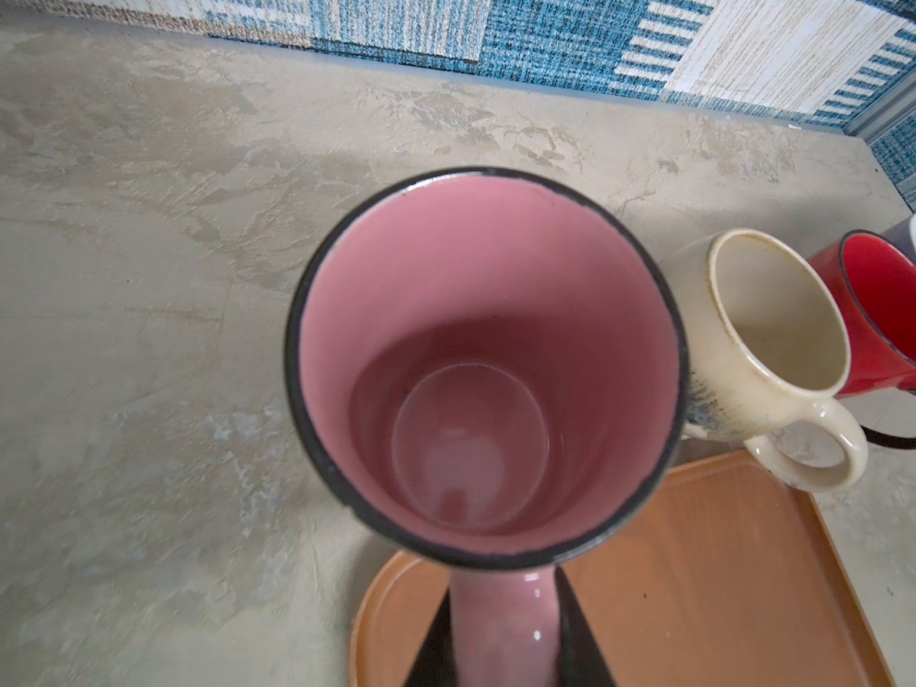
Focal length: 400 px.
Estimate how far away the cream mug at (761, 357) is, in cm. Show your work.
Actual size ~ 13.0 cm
Edge pixels: (739, 229), (783, 481)
Size in pixels = sqrt((783 - 739)**2 + (481 - 229)**2) = 256 px
Depth = focal length * actual size / size in pixels = 400 * 13.0 / 256 = 20.3 cm
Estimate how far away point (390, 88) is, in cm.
28.5
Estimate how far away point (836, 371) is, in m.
0.186
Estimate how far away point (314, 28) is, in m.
0.290
